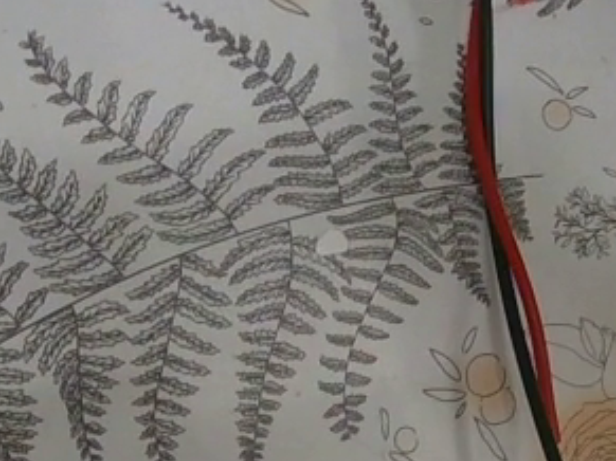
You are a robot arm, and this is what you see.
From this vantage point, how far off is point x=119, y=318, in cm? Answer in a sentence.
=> The z-distance from the camera to point x=119, y=318 is 16.6 centimeters.
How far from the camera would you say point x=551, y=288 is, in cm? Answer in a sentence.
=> The range from the camera to point x=551, y=288 is 19.8 centimeters.
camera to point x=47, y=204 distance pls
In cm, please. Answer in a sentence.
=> In camera coordinates, point x=47, y=204 has a depth of 16.3 centimeters.
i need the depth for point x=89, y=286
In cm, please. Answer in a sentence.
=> Point x=89, y=286 has a depth from the camera of 16.4 centimeters.
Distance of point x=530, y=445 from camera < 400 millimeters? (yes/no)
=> yes
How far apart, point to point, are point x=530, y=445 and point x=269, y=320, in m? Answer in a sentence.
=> A string stretched from point x=530, y=445 to point x=269, y=320 would measure 0.071 meters.
